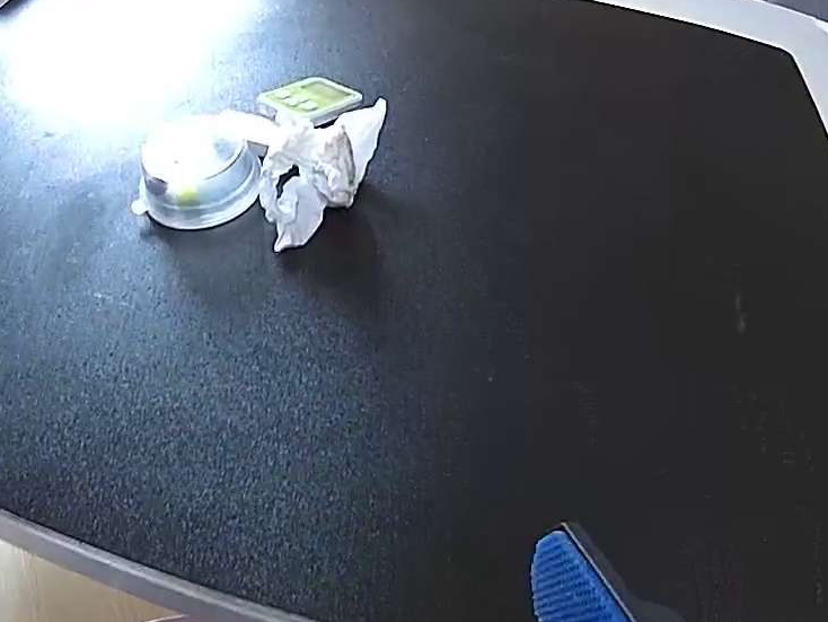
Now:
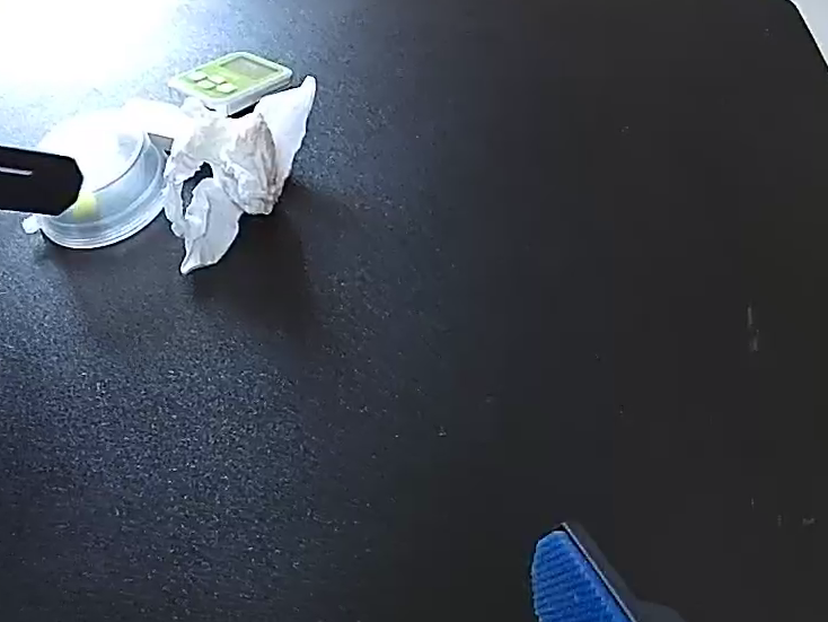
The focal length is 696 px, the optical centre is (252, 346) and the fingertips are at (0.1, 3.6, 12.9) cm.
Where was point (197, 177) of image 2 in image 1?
[288, 175]
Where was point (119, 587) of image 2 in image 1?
[224, 490]
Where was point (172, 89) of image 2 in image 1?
[260, 104]
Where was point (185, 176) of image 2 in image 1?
[280, 172]
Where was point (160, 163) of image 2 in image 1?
[256, 162]
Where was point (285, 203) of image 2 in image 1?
[360, 199]
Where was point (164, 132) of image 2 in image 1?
[258, 139]
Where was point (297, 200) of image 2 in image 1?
[369, 197]
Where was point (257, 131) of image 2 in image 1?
[341, 139]
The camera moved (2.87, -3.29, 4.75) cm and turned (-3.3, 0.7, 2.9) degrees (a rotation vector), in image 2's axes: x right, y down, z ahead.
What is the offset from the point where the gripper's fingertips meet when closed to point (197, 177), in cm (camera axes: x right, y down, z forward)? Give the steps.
In image 1: (288, 175)
Lens distortion: small
Without the rotation = (288, 175) rotated by (3.3, -0.7, -2.9) degrees = (270, 131)
Disparity in x = 270 − 197 = 73 px
Pixels from centre = 270 − 252 = 18 px
Depth = (focal length × move right − pixels from centre × move ahead) / disparity = (696 × 2.87 − 18 × 4.75) / 73 = (1997.52 − 85.5) / 73 = 1912.02 / 73 = 26.2 cm
Right of the camera = (x − centre x) × depth / focal length = (197 − 252) × 26.2 / 696 = -2.1 cm
Down from the camera = (y − centre y) × depth / focal length = (177 − 346) × 26.2 / 696 = -6.4 cm
Offset = (right, down, depth) − fingertips = (-2.1, -6.4, 26.2) − (0.1, 3.6, 12.9) = (-2.2, -10.0, 13.3) cm
If I closed now, would that point be between the fingertips? no
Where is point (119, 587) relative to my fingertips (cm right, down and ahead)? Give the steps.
In image 1: (224, 490)
Lens distortion: too large to triangulate
Estimated depth ≈ 19.2 cm
Right of the camera ≈ -3.9 cm
Down from the camera ≈ 7.0 cm
Offset = (right, down, depth) − fingertips = (-3.9, 7.0, 19.2) − (0.1, 3.6, 12.9) = (-4.0, 3.4, 6.3) cm
If I closed now, would that point be between the fingertips? no
